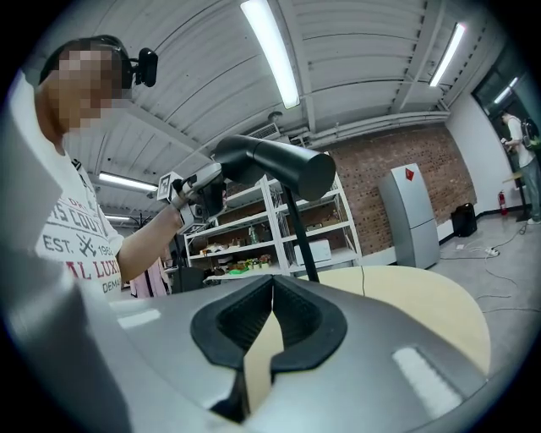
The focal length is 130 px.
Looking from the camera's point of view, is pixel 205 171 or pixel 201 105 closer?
pixel 205 171

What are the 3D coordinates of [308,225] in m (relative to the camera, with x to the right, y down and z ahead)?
(0.605, 0.198, 2.213)

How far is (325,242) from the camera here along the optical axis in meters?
1.526

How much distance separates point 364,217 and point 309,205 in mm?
1003

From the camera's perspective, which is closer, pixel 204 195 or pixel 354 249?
pixel 204 195

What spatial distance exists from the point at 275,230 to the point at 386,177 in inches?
72.36

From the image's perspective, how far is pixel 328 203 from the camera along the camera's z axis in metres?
2.123

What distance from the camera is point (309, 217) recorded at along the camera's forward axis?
2.216m

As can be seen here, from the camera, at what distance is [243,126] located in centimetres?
182.1

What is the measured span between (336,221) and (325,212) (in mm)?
535

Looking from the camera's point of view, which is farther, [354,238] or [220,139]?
[220,139]

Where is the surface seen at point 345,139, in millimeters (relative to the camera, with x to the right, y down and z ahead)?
(1409, -1473, 2119)

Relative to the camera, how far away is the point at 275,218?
1.748 metres

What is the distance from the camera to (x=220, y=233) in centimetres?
276.7

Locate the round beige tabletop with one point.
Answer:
[423, 296]

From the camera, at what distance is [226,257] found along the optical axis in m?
2.485

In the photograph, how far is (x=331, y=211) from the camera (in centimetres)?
209.9

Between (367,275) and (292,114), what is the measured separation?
2332mm
